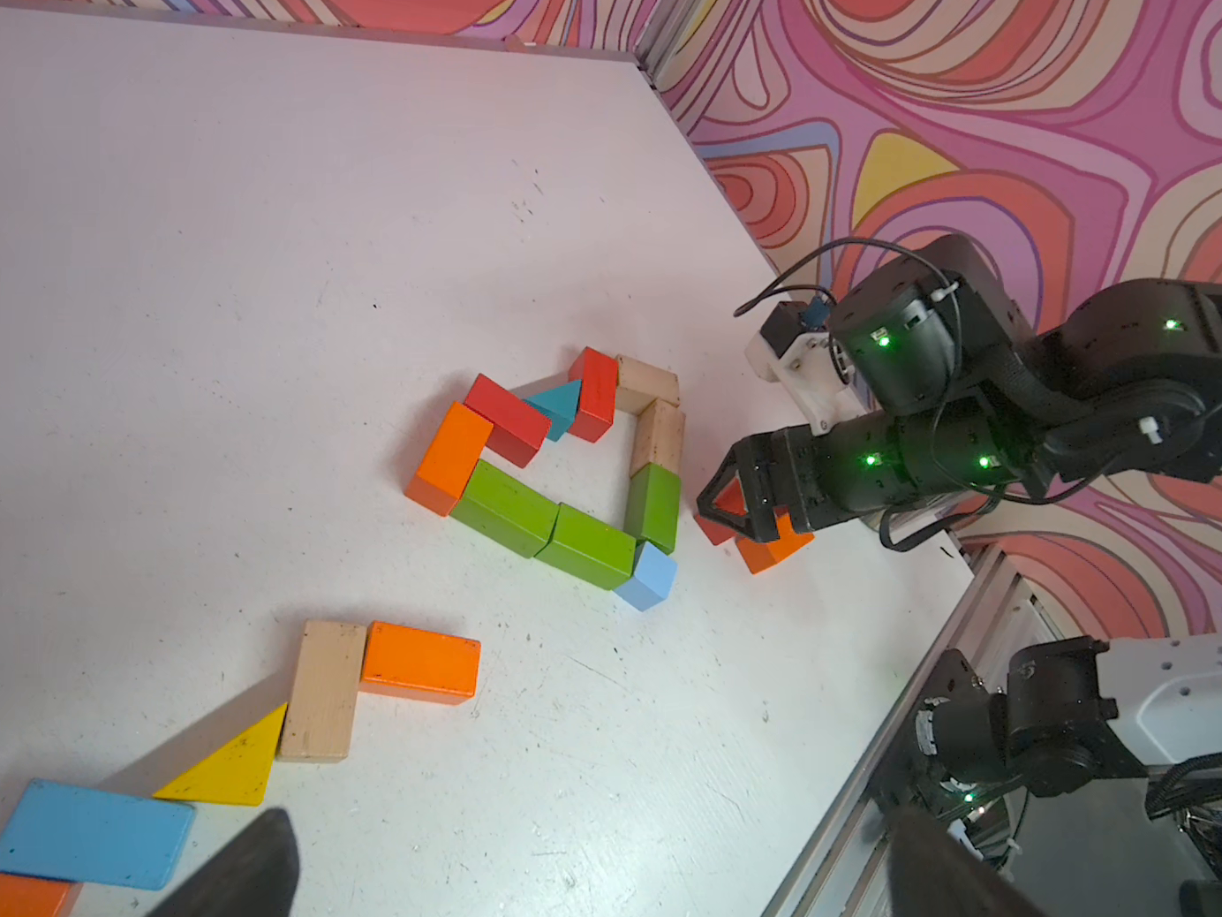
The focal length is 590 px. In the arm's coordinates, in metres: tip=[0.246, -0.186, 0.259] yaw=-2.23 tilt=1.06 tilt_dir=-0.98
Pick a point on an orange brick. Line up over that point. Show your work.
Orange brick: at (459, 443)
Spot straight below the gripper: (333, 852)
Gap right in the picture: about 0.029 m
Gap up in the picture: about 0.212 m
Picture right, in the arm's axes = (cos(yaw), sin(yaw)) = (cos(-2.23), sin(-2.23)) = (-0.612, -0.790)
Picture up, in the arm's axes = (-sin(yaw), cos(yaw)) = (0.790, -0.612)
Move = gap right * picture right + gap up * picture up = 0.029 * (-0.612, -0.790) + 0.212 * (0.790, -0.612) = (0.150, -0.153) m
New position = tip + move = (0.246, -0.186) + (0.150, -0.153) = (0.396, -0.339) m
Distance to move = sqrt(0.150^2 + (-0.153)^2) = 0.214 m
Lined up before the move (within 0.02 m)? 0.214 >= 0.02, so no
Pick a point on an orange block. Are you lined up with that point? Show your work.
Orange block: at (11, 910)
Spot straight below the gripper: (333, 852)
Gap right in the picture: about -0.109 m
Gap up in the picture: about -0.016 m
Picture right, in the arm's axes = (cos(yaw), sin(yaw)) = (cos(-2.23), sin(-2.23)) = (-0.612, -0.790)
Picture up, in the arm's axes = (-sin(yaw), cos(yaw)) = (0.790, -0.612)
Move = gap right * picture right + gap up * picture up = -0.109 * (-0.612, -0.790) + (-0.016) * (0.790, -0.612) = (0.054, 0.096) m
New position = tip + move = (0.246, -0.186) + (0.054, 0.096) = (0.300, -0.090) m
Distance to move = sqrt(0.054^2 + 0.096^2) = 0.110 m
Lined up (within 0.02 m)? 0.110 >= 0.02, so no
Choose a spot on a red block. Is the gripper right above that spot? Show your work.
Red block: at (518, 420)
Spot straight below the gripper: (333, 852)
Gap right in the picture: about 0.068 m
Gap up in the picture: about 0.241 m
Picture right, in the arm's axes = (cos(yaw), sin(yaw)) = (cos(-2.23), sin(-2.23)) = (-0.612, -0.790)
Picture up, in the arm's axes = (-sin(yaw), cos(yaw)) = (0.790, -0.612)
Move = gap right * picture right + gap up * picture up = 0.068 * (-0.612, -0.790) + 0.241 * (0.790, -0.612) = (0.149, -0.201) m
New position = tip + move = (0.246, -0.186) + (0.149, -0.201) = (0.395, -0.387) m
Distance to move = sqrt(0.149^2 + (-0.201)^2) = 0.250 m
Lined up (within 0.02 m)? 0.250 >= 0.02, so no
